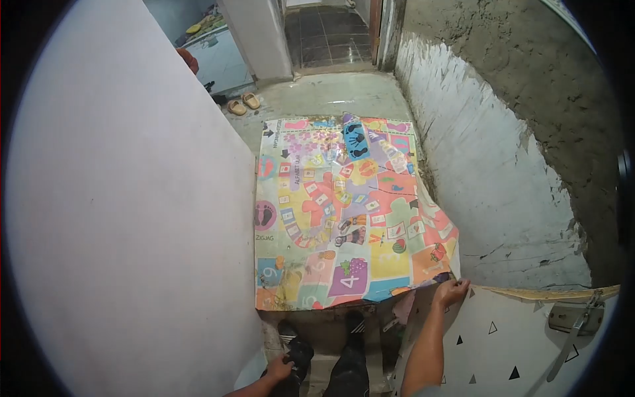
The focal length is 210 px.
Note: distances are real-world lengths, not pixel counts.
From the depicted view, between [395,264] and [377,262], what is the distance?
0.085 m

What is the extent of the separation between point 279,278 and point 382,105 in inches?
61.77

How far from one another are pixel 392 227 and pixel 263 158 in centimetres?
104.3

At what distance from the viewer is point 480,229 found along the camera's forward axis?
76.4 centimetres

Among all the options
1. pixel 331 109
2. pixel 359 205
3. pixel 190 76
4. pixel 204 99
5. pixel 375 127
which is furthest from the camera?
pixel 331 109

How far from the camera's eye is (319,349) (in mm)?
1044

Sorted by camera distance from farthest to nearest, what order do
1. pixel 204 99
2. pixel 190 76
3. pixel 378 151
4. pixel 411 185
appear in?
1. pixel 378 151
2. pixel 411 185
3. pixel 204 99
4. pixel 190 76

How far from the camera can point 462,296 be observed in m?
0.458

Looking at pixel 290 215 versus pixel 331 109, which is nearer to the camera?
pixel 290 215

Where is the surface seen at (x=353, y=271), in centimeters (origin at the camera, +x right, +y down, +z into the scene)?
(16.1, 33.2, 90.2)

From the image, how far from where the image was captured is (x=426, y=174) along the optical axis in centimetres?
132.8

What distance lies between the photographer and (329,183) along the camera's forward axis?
1.379m

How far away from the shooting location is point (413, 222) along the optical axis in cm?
86.8

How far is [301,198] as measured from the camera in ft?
4.543

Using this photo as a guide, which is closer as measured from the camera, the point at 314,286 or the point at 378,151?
the point at 314,286

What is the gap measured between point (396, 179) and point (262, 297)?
1104mm

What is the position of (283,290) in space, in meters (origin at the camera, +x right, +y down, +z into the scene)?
(-0.196, 0.495, 1.043)

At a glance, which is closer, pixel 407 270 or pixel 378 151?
pixel 407 270

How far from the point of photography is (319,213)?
128.7 cm

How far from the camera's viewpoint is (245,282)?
1.071 meters

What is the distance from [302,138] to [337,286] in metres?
1.098

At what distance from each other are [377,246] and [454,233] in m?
0.374

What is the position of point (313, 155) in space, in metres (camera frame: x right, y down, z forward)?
(-0.044, -0.324, 1.461)
